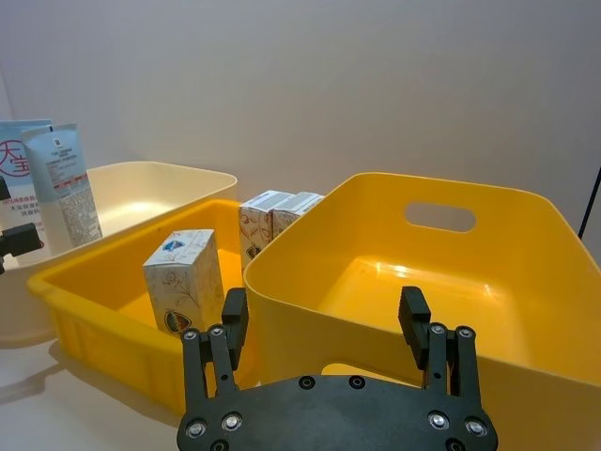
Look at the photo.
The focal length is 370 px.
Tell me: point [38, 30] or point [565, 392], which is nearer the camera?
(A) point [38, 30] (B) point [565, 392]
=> (B) point [565, 392]
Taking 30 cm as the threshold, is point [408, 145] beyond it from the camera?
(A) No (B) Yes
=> (B) Yes
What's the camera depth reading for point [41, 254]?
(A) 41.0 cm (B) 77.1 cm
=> (A) 41.0 cm
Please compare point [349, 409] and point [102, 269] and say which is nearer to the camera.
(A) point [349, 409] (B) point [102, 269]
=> (A) point [349, 409]
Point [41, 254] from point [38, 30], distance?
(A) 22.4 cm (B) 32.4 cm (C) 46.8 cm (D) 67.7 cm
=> (C) 46.8 cm
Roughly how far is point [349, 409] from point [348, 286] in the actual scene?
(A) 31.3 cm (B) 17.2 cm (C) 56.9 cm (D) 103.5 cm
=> (A) 31.3 cm
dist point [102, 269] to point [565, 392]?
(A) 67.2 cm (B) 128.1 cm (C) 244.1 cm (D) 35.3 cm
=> (D) 35.3 cm
